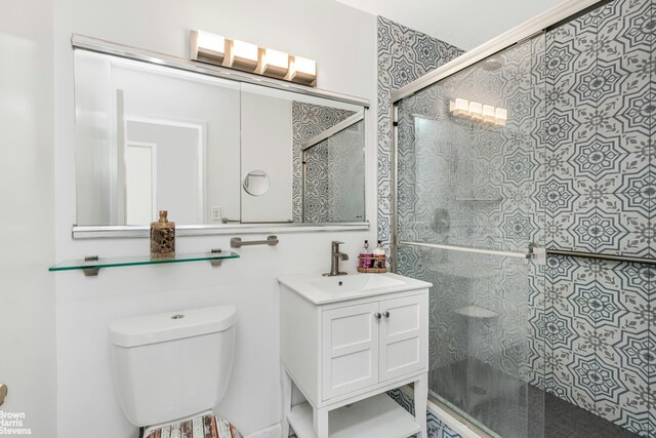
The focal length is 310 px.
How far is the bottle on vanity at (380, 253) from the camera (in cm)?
171.6
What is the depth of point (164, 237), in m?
1.203
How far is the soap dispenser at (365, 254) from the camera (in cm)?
171.1
